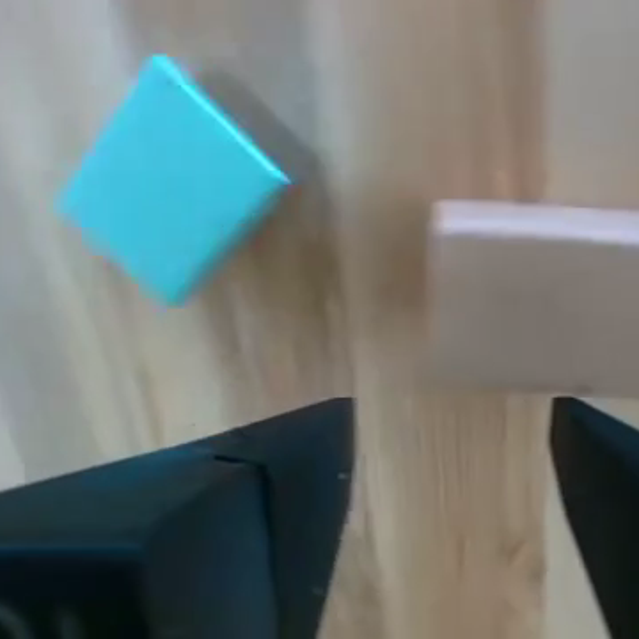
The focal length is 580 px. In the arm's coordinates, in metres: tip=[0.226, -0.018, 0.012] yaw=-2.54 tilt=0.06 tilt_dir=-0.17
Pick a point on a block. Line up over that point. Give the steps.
Block: at (174, 185)
Going straight down, the gripper lands at: (448, 376)
Error right in the picture ≈ -0.051 m
Error up in the picture ≈ 0.045 m
Picture right, in the arm's axes = (cos(yaw), sin(yaw)) = (cos(-2.54), sin(-2.54)) = (-0.824, -0.566)
Picture up, in the arm's axes = (-sin(yaw), cos(yaw)) = (0.566, -0.824)
Move = error right × picture right + error up × picture up = -0.051 × (-0.824, -0.566) + 0.045 × (0.566, -0.824) = (0.067, -0.008) m
Goal = tip + move = (0.226, -0.018) + (0.067, -0.008) = (0.293, -0.026) m
Distance to move = √(0.067² + (-0.008)²) = 0.067 m
Lined up before moving (within 0.02 m)? 0.067 ≥ 0.02, so no
